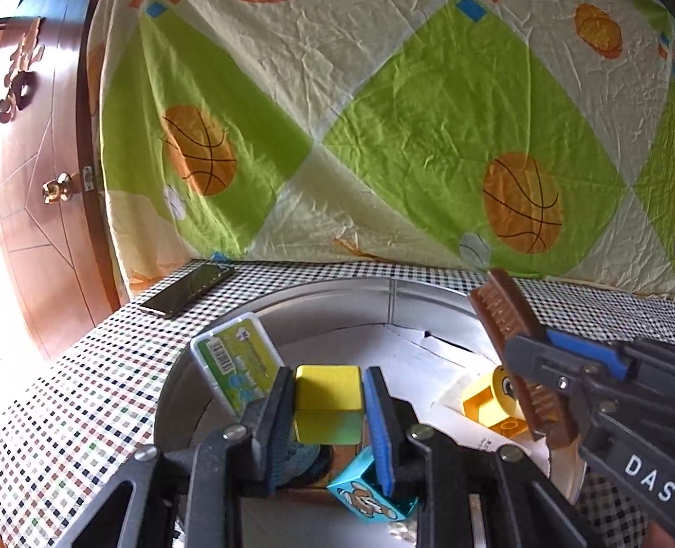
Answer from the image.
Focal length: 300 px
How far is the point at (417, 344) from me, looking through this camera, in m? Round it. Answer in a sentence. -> The range from the camera to the point at (417, 344) is 0.28m.
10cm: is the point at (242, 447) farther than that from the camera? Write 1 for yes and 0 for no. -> 0
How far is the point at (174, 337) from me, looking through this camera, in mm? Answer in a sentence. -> The distance from the camera to the point at (174, 337) is 300mm.
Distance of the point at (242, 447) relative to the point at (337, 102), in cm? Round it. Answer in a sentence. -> Taking depth into account, the point at (337, 102) and the point at (242, 447) are 42cm apart.
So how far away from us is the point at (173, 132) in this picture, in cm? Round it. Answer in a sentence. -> From the viewpoint of this photo, the point at (173, 132) is 39cm away.
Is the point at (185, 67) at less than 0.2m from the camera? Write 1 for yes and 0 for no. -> 0
